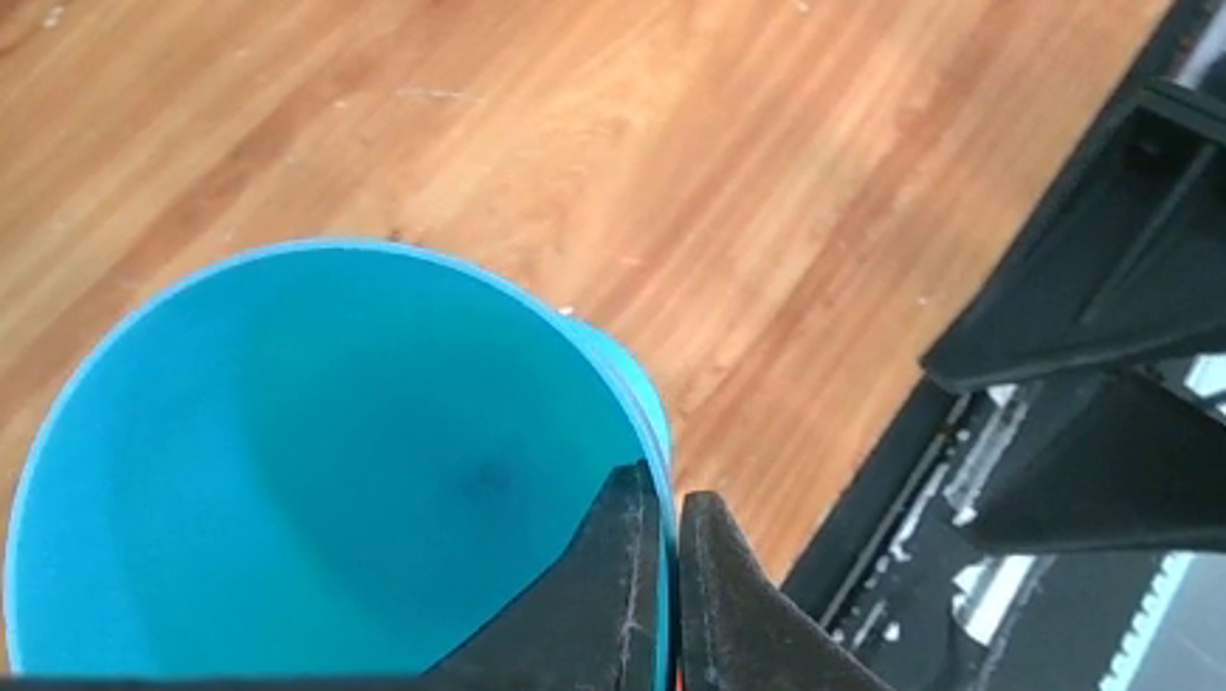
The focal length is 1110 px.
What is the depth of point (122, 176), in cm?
40.0
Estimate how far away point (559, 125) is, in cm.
45.9
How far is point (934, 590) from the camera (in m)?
0.47
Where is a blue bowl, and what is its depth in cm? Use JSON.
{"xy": [331, 452], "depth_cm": 17.1}
